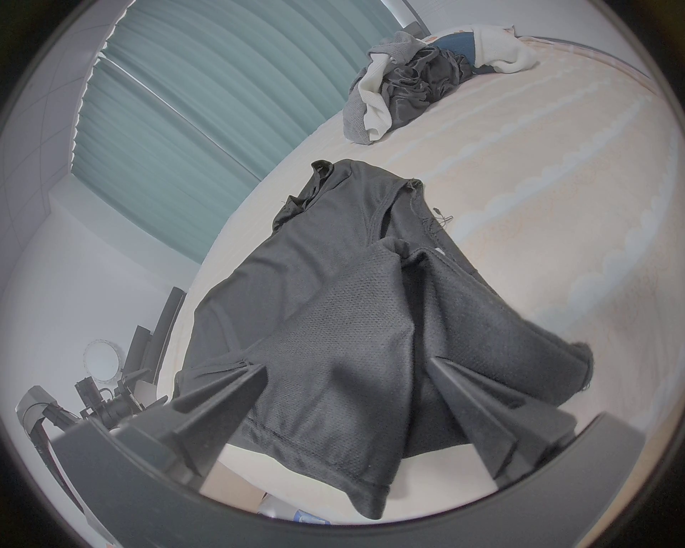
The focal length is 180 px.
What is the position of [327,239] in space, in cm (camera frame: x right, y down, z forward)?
(-1.6, -3.8, 20.0)

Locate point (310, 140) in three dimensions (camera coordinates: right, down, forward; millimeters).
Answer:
(-164, -692, 820)

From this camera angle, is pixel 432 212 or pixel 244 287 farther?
pixel 244 287

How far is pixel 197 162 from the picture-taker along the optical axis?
4.150ft

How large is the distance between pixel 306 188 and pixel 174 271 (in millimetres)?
2634

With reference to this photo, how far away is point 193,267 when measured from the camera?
7.154 ft

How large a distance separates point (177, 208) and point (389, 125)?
2372 millimetres

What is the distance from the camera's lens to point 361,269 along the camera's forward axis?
0.361 feet

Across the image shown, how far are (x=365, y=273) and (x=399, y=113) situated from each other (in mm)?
294

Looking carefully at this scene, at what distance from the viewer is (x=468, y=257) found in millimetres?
98

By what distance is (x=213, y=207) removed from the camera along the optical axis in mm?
1655

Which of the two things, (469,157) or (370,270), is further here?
(469,157)

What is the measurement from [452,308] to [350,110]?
347 mm

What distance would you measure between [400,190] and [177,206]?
7.955ft

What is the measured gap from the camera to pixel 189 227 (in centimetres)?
177.9

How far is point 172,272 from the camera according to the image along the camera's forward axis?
186.3cm

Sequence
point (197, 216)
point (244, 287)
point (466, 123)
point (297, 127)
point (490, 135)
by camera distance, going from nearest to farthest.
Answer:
point (490, 135)
point (466, 123)
point (244, 287)
point (297, 127)
point (197, 216)

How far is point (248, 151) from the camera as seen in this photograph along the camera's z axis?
4.257ft

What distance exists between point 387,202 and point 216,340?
332 millimetres

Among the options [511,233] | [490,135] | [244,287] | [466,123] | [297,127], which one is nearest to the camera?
[511,233]

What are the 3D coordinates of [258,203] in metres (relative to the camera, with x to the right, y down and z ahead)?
(-0.336, -0.282, 0.676)

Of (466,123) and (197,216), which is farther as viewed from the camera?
(197,216)

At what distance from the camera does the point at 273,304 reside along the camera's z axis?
0.204 metres
